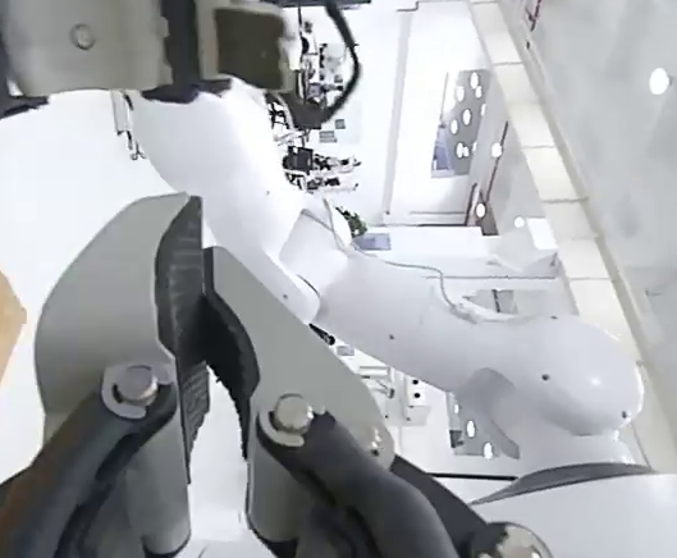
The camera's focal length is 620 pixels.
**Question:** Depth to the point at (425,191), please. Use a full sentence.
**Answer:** The distance between the lens and the point at (425,191) is 8108 millimeters.

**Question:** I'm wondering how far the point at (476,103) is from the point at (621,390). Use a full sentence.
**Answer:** Measured point to point, the point at (621,390) and the point at (476,103) are 7811 millimeters apart.

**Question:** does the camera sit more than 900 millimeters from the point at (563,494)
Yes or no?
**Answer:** no

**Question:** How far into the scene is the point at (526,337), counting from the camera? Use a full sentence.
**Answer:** Seen from the camera, the point at (526,337) lies at a depth of 586 millimeters.

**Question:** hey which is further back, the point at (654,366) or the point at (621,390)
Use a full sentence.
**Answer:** Measured from the camera, the farther of the point at (654,366) and the point at (621,390) is the point at (654,366).

